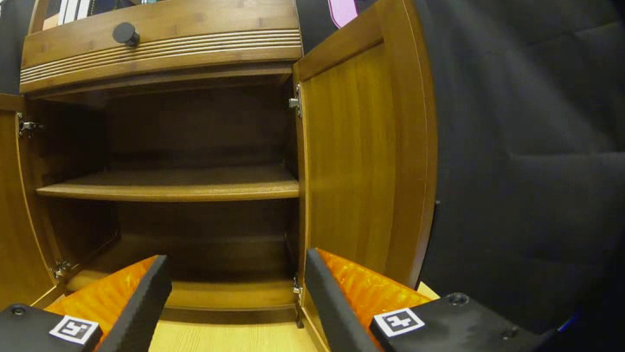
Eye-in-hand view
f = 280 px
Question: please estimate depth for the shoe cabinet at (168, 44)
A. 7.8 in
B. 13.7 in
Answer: B

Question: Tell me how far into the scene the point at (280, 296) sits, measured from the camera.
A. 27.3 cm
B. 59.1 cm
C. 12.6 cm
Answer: B

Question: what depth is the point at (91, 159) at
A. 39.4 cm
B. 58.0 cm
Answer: B

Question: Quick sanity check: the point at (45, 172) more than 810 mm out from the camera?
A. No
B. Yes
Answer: A

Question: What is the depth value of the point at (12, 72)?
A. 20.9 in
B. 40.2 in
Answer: A

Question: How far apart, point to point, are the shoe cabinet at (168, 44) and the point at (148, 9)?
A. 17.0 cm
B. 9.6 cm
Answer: B

